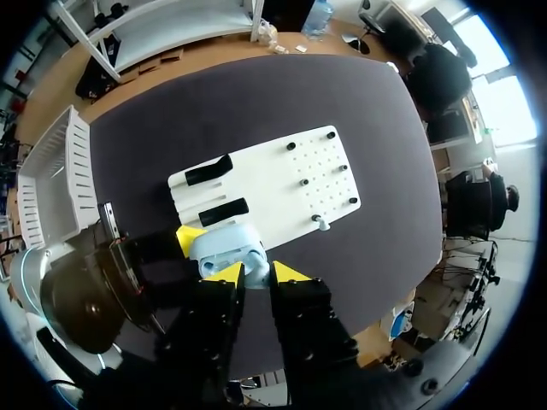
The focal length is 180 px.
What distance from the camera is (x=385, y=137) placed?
0.322m

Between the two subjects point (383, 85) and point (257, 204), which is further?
point (383, 85)

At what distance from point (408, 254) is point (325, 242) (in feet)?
0.892

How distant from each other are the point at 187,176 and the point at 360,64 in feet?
1.591

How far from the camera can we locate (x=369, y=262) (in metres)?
0.313

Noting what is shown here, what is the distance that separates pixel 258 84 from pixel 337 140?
0.576ft

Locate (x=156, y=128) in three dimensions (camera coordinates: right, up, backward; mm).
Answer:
(-182, 121, -254)

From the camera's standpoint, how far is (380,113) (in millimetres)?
322

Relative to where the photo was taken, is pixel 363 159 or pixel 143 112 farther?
pixel 363 159

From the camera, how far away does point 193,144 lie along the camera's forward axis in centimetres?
26.4

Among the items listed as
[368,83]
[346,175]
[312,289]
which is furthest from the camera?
[368,83]

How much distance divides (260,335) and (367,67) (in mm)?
681

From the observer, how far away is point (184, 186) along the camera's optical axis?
0.253 meters

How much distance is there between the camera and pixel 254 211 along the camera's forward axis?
0.270 metres

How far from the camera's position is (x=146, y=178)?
0.825 feet

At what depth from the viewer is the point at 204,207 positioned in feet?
0.849

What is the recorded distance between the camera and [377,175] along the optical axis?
315 mm

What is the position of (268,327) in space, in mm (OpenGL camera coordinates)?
(11, -244, -280)

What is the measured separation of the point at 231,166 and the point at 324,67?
310 millimetres

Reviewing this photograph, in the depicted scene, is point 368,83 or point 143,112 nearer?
point 143,112

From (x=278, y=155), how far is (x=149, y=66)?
4.633 feet

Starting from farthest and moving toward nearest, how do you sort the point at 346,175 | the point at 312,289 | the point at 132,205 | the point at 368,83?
the point at 368,83 → the point at 346,175 → the point at 132,205 → the point at 312,289

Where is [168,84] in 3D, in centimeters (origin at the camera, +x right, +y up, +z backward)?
(-17.7, 21.5, -25.6)
